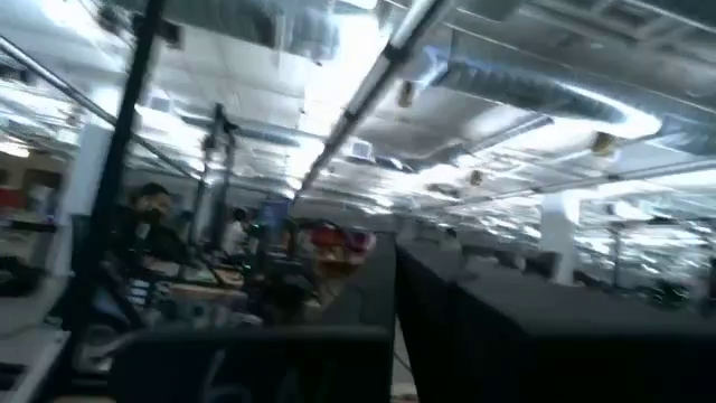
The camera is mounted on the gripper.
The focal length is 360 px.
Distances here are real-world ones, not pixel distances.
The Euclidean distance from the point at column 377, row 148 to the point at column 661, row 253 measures 3.4 m.
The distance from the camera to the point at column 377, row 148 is 4.2 m.
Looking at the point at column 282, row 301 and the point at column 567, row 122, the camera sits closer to the point at column 282, row 301.
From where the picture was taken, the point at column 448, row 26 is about 2.4 m away.
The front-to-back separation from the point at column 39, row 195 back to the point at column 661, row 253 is 0.6 m.
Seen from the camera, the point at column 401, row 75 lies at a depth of 2.9 m.
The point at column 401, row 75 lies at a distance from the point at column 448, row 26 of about 0.6 m.
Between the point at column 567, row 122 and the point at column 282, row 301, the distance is 3.5 m.
